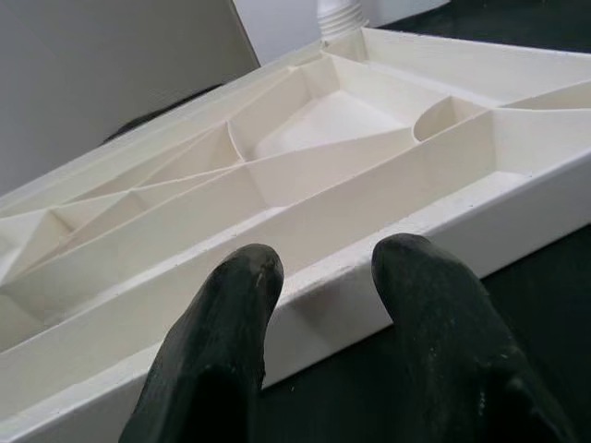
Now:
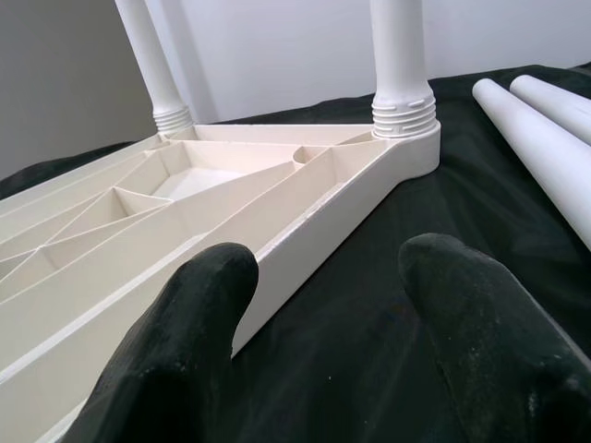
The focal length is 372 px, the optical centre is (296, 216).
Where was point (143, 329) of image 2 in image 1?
on the gripper
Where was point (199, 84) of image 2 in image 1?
out of view
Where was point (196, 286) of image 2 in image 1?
on the gripper
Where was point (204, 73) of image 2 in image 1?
out of view
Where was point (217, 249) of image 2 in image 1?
on the gripper
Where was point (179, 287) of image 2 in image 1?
on the gripper
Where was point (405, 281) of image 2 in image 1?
on the gripper
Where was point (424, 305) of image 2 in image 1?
on the gripper
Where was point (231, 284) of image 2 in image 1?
on the gripper
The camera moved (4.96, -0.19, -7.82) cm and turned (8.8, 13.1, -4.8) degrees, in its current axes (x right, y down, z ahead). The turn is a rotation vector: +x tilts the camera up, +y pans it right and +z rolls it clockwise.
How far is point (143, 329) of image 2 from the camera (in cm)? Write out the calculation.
Same point in image 1: it moves with the camera, so can't triangulate
Depth by eye: about 6.4 cm
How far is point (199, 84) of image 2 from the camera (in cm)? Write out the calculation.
Same point in image 1: out of view, so can't triangulate
Depth by eye: about 54.4 cm
